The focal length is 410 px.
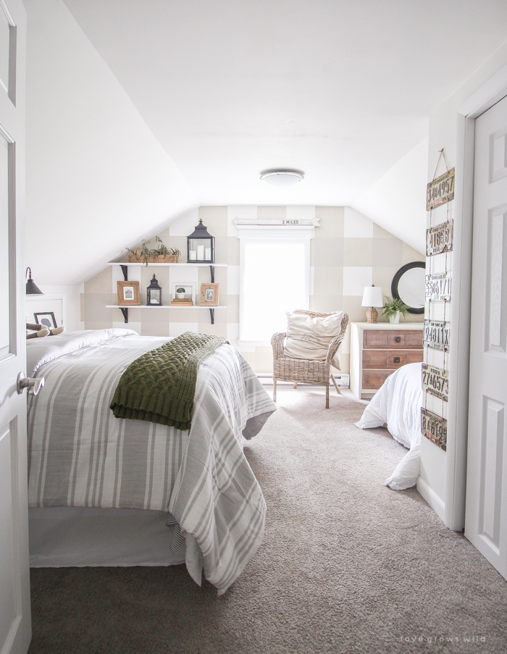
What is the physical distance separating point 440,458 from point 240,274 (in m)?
3.44

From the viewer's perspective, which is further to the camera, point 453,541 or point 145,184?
point 145,184

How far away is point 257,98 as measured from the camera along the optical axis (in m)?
2.29

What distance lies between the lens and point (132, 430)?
1655mm

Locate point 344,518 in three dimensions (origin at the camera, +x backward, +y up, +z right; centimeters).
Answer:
(-212, -99, 47)

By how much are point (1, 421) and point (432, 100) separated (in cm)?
254

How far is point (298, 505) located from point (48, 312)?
10.8 ft

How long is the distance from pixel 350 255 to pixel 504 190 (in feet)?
11.3

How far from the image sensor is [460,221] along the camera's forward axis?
193 centimetres

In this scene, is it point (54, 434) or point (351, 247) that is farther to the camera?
point (351, 247)

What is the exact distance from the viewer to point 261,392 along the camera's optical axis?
284cm

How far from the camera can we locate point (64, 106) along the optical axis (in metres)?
2.07

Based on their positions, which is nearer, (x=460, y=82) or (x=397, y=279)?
(x=460, y=82)

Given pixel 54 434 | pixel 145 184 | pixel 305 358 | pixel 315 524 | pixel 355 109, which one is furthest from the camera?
pixel 305 358

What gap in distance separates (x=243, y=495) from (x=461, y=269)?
1437 mm

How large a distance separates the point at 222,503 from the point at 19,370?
2.96ft

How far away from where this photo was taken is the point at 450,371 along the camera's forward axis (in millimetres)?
2018

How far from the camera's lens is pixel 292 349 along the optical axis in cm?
453

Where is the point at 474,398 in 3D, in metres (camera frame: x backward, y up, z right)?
(-1.90, -0.33, 1.03)

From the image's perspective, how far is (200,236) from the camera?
16.4ft

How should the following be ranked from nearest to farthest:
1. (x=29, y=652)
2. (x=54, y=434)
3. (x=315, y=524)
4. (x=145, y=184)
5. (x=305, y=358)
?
(x=29, y=652)
(x=54, y=434)
(x=315, y=524)
(x=145, y=184)
(x=305, y=358)

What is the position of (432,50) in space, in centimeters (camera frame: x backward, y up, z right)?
(-181, 123, 79)

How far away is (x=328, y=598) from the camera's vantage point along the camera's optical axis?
155 centimetres
